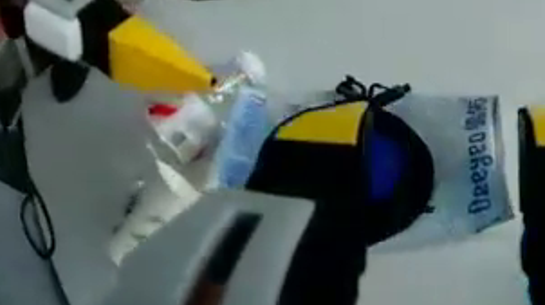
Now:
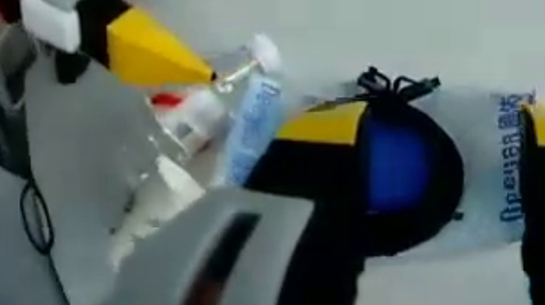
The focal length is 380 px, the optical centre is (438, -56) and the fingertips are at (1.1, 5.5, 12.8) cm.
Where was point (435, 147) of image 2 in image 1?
[408, 147]
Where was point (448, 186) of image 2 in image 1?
[419, 182]
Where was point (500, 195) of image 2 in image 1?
[468, 189]
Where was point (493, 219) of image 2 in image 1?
[462, 211]
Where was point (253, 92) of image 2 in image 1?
[242, 103]
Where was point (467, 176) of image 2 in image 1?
[437, 172]
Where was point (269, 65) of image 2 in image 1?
[256, 78]
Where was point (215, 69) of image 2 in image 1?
[215, 74]
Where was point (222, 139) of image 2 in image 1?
[214, 148]
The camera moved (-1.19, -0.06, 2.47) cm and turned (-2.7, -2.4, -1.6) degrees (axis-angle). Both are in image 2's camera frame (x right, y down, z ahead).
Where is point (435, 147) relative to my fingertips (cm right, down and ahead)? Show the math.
Same point in image 1: (408, 147)
Lens distortion: too large to triangulate
Depth: about 20.2 cm
Right of the camera: about -0.2 cm
Down from the camera: about 12.0 cm
From the fingertips = (right, down, depth) - fingertips = (-0.2, 12.0, 20.2) - (1.1, 5.5, 12.8) = (-1.3, 6.5, 7.4) cm
Is that point where the fingertips would close? no
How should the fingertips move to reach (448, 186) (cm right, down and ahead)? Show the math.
Same point in image 1: (419, 182)
Lens distortion: significant, but it mostly cancels in the depth
Without the rotation = (419, 182) rotated by (2.7, 2.4, 1.6) degrees = (429, 157)
Shift in y = 157 - 186 = -29 px
Pixels from centre = 157 - (-56) = 213 px
Depth = (focal length * move down - pixels from centre * move ahead) / shift = (380 * (-0.06) - 213 * 2.47) / (-29) = (-22.8 - 526.11) / (-29) = -548.91 / (-29) = 18.9 cm
Right of the camera: about 0.6 cm
Down from the camera: about 14.2 cm
From the fingertips = (right, down, depth) - fingertips = (0.6, 14.2, 18.9) - (1.1, 5.5, 12.8) = (-0.5, 8.7, 6.1) cm
Is that point where the fingertips would close? no
